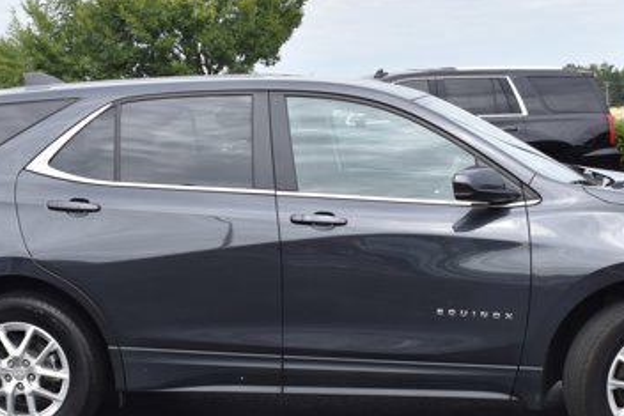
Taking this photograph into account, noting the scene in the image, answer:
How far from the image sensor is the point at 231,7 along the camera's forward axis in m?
64.0

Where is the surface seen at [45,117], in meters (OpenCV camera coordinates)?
(-1.27, -0.43, 6.13)

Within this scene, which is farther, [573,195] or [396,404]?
[396,404]

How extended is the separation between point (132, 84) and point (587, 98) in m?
9.56

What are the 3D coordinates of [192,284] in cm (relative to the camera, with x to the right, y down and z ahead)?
(-53, 34, 572)

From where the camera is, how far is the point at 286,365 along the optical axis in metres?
5.69

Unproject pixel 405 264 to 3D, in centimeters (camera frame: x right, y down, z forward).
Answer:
(40, 25, 554)

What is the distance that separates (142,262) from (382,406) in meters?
1.65

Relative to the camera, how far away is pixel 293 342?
567 cm

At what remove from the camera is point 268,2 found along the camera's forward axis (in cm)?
6734

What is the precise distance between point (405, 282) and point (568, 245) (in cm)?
72

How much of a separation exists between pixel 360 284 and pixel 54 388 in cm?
156

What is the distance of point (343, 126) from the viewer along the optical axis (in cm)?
579

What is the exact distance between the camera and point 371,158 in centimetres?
573

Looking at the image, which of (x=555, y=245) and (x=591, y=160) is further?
(x=591, y=160)

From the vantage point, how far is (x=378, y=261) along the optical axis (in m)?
5.56

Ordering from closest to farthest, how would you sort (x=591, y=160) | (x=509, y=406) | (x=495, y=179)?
(x=495, y=179)
(x=509, y=406)
(x=591, y=160)

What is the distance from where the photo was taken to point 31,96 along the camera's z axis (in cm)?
621

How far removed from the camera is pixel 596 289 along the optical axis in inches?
214

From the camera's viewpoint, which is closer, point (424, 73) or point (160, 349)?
point (160, 349)

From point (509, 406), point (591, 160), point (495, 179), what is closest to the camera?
point (495, 179)

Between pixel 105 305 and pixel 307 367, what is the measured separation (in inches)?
37.7

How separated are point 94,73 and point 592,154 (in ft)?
158
